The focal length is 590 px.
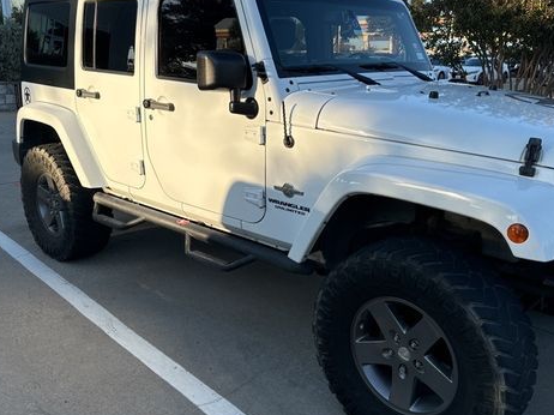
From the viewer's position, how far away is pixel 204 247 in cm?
482

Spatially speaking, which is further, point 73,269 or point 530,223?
point 73,269

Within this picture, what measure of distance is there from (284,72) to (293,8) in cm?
46

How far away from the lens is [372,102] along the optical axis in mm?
2740

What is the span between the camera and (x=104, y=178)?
4.28 m

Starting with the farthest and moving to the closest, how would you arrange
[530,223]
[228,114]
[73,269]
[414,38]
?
1. [73,269]
2. [414,38]
3. [228,114]
4. [530,223]

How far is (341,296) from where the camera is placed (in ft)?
8.50

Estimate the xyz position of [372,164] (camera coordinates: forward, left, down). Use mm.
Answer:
(2520, -413, -184)

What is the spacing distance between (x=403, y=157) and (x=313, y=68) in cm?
91

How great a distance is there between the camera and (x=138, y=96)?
3768 millimetres

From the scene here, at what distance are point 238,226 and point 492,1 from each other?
5.83 meters

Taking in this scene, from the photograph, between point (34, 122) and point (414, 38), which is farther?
point (34, 122)

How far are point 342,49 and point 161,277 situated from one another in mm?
2198

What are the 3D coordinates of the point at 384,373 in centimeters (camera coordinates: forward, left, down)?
(266, -49, 76)

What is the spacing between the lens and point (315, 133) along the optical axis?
9.14 ft

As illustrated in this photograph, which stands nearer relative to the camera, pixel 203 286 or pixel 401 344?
pixel 401 344

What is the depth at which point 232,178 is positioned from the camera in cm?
327

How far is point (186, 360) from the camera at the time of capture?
3.35 meters

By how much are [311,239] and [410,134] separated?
2.20 ft

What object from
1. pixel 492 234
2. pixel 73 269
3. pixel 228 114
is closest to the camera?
pixel 492 234

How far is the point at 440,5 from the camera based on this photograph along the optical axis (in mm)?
8168

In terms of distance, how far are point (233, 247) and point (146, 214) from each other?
89 centimetres

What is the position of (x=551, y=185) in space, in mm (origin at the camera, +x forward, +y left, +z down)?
(2166, -1035, -84)
